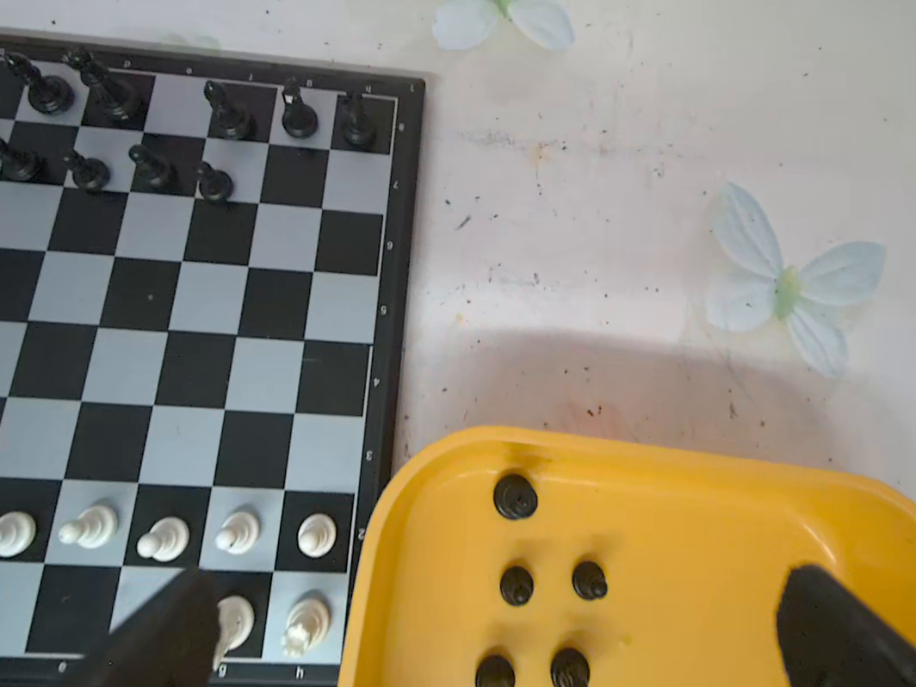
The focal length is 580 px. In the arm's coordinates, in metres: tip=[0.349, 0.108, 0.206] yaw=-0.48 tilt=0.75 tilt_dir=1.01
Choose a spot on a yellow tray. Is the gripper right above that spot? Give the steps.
Yellow tray: pixel (719, 528)
Going straight down, the gripper lands at: (462, 496)
Error right in the image ≈ 0.129 m
Error up in the image ≈ -0.015 m
Image right, in the arm's axes = (cos(yaw), sin(yaw)) = (cos(-0.48), sin(-0.48)) = (0.887, -0.462)
Image up, in the arm's axes = (-sin(yaw), cos(yaw)) = (0.462, 0.887)
Move = error right × image right + error up × image up = 0.129 × (0.887, -0.462) + (-0.015) × (0.462, 0.887) = (0.107, -0.073) m
Goal = tip + move = (0.349, 0.108) + (0.107, -0.073) = (0.456, 0.035) m
Distance to move = √(0.107² + (-0.073)²) = 0.130 m
Lined up (within 0.02 m)? 0.130 ≥ 0.02, so no
